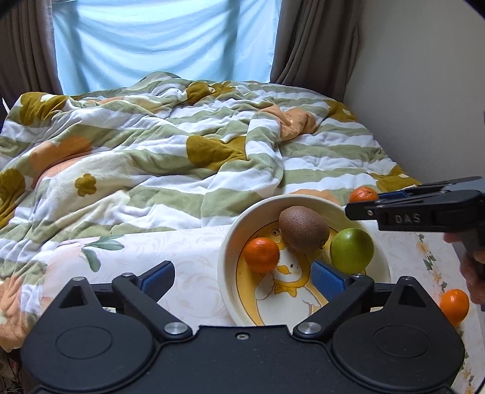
(1) If you nudge a selection box from the green fruit at pixel 352,246 to the tangerine at pixel 260,252 on this image using arrow keys, do you press left or right?
Solution: left
(2) From which side should air be blown at the green fruit at pixel 352,246 to move it away from the photo's middle, right or left?
Solution: left
